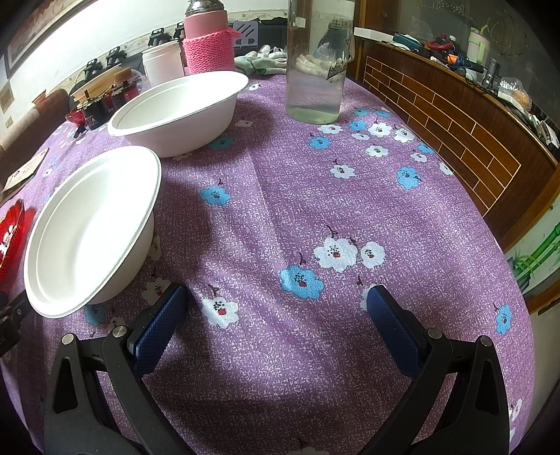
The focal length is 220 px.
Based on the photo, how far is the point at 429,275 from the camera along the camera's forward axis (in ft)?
0.378

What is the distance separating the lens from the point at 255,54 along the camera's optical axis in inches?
14.00

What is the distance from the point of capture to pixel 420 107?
2.030 ft

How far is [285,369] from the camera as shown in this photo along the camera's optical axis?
0.091 metres

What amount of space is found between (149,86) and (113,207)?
374 mm

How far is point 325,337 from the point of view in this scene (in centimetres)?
10.1

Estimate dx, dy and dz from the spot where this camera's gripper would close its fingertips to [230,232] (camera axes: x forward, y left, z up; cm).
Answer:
(1.0, 3.1, 3.5)

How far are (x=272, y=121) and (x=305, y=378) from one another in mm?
239

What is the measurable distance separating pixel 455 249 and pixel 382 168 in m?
0.095

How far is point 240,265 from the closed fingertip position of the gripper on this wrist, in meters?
0.028

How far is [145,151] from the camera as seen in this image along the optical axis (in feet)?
0.397

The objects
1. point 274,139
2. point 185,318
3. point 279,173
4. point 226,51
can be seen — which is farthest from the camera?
point 226,51

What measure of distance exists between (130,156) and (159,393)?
0.157 metres

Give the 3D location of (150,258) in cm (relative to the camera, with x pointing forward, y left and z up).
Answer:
(12.7, 8.5, -1.9)

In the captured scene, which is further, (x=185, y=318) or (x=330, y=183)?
(x=330, y=183)

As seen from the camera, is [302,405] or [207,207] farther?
[207,207]

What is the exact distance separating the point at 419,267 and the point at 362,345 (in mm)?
65

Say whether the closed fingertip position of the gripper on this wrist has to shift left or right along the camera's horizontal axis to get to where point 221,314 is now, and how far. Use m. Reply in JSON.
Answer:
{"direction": "left", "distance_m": 0.031}

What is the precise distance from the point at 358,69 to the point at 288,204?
4.322 ft

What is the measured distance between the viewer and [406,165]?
168 mm

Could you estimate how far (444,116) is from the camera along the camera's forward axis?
20.52 inches

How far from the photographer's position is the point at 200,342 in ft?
0.323

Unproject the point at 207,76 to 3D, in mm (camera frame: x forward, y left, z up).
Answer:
(211, 88, 192)

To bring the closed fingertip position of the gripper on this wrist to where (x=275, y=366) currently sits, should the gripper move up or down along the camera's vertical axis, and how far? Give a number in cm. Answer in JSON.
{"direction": "down", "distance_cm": 3.1}

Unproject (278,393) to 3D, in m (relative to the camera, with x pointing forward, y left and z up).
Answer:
(0.083, 0.000, -0.080)

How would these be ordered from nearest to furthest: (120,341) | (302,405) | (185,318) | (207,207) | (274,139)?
(120,341)
(302,405)
(185,318)
(207,207)
(274,139)

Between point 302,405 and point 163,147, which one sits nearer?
point 302,405
